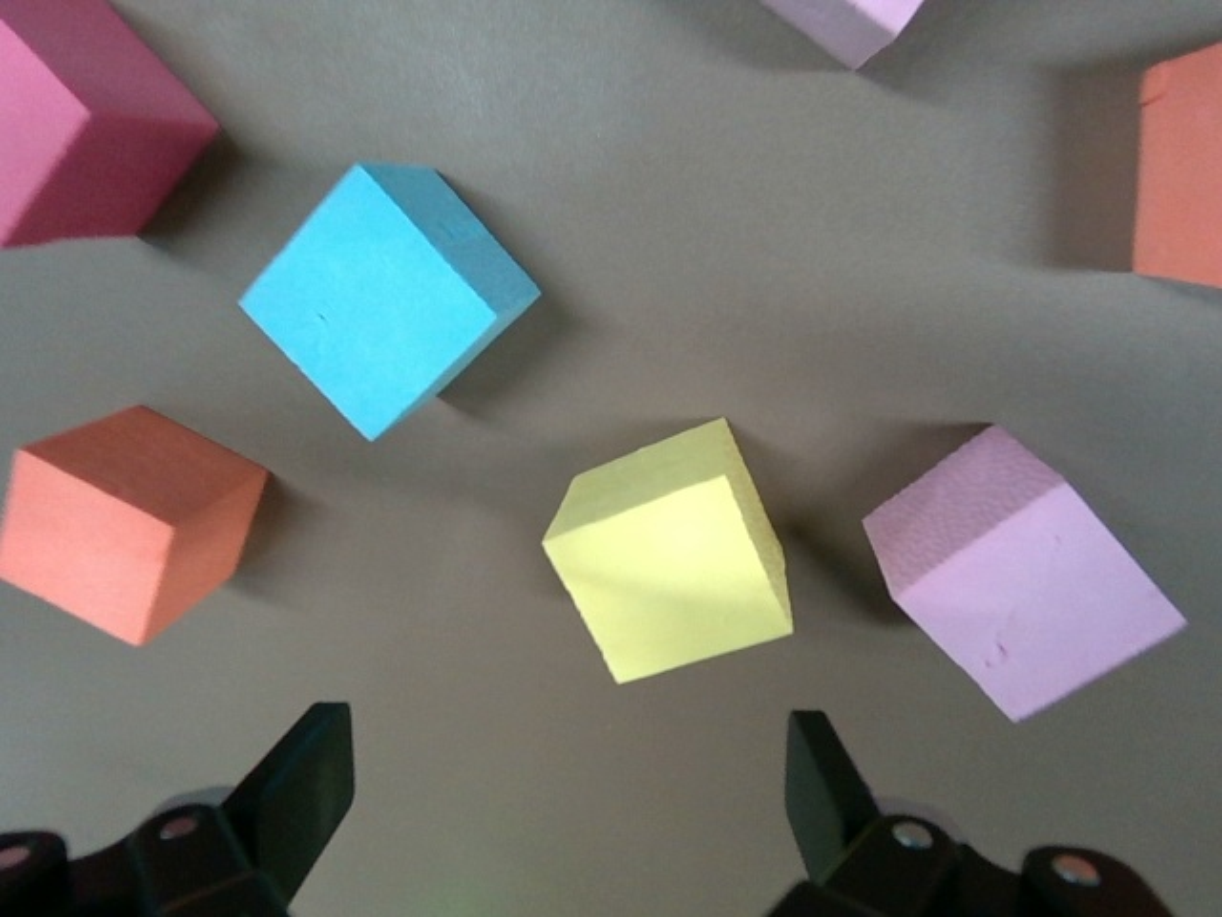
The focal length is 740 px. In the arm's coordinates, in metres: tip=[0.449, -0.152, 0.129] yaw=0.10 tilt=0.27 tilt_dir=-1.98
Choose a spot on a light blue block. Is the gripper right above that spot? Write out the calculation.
Light blue block: pixel (392, 285)
Spot straight below the gripper: (617, 579)
Gap right in the picture ≈ -0.065 m
Gap up in the picture ≈ 0.094 m
Picture right, in the arm's axes = (cos(yaw), sin(yaw)) = (cos(0.10), sin(0.10)) = (0.995, 0.100)
Picture up, in the arm's axes = (-sin(yaw), cos(yaw)) = (-0.100, 0.995)
Move = gap right × picture right + gap up × picture up = -0.065 × (0.995, 0.100) + 0.094 × (-0.100, 0.995) = (-0.074, 0.087) m
New position = tip + move = (0.449, -0.152) + (-0.074, 0.087) = (0.375, -0.065) m
Distance to move = √((-0.074)² + 0.087²) = 0.114 m
Lined up (within 0.02 m)? 0.114 ≥ 0.02, so no
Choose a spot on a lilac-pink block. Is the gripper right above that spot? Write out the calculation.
Lilac-pink block: pixel (999, 562)
Spot straight below the gripper: (617, 579)
Gap right in the picture ≈ 0.117 m
Gap up in the picture ≈ 0.010 m
Picture right, in the arm's axes = (cos(yaw), sin(yaw)) = (cos(0.10), sin(0.10)) = (0.995, 0.100)
Picture up, in the arm's axes = (-sin(yaw), cos(yaw)) = (-0.100, 0.995)
Move = gap right × picture right + gap up × picture up = 0.117 × (0.995, 0.100) + 0.010 × (-0.100, 0.995) = (0.115, 0.022) m
New position = tip + move = (0.449, -0.152) + (0.115, 0.022) = (0.564, -0.130) m
Distance to move = √(0.115² + 0.022²) = 0.117 m
Lined up (within 0.02 m)? 0.117 ≥ 0.02, so no
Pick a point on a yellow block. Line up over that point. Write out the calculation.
Yellow block: pixel (659, 543)
Spot straight below the gripper: (617, 579)
Gap right in the picture ≈ 0.013 m
Gap up in the picture ≈ 0.014 m
Picture right, in the arm's axes = (cos(yaw), sin(yaw)) = (cos(0.10), sin(0.10)) = (0.995, 0.100)
Picture up, in the arm's axes = (-sin(yaw), cos(yaw)) = (-0.100, 0.995)
Move = gap right × picture right + gap up × picture up = 0.013 × (0.995, 0.100) + 0.014 × (-0.100, 0.995) = (0.012, 0.015) m
New position = tip + move = (0.449, -0.152) + (0.012, 0.015) = (0.461, -0.137) m
Distance to move = √(0.012² + 0.015²) = 0.019 m
Already lined up (within 0.02 m)? 0.019 < 0.02, so yes
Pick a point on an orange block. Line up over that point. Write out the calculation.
Orange block: pixel (128, 511)
Spot straight below the gripper: (617, 579)
Gap right in the picture ≈ -0.175 m
Gap up in the picture ≈ 0.018 m
Picture right, in the arm's axes = (cos(yaw), sin(yaw)) = (cos(0.10), sin(0.10)) = (0.995, 0.100)
Picture up, in the arm's axes = (-sin(yaw), cos(yaw)) = (-0.100, 0.995)
Move = gap right × picture right + gap up × picture up = -0.175 × (0.995, 0.100) + 0.018 × (-0.100, 0.995) = (-0.176, 0.000) m
New position = tip + move = (0.449, -0.152) + (-0.176, 0.000) = (0.273, -0.152) m
Distance to move = √((-0.176)² + 0.000²) = 0.176 m
Already lined up (within 0.02 m)? 0.176 ≥ 0.02, so no
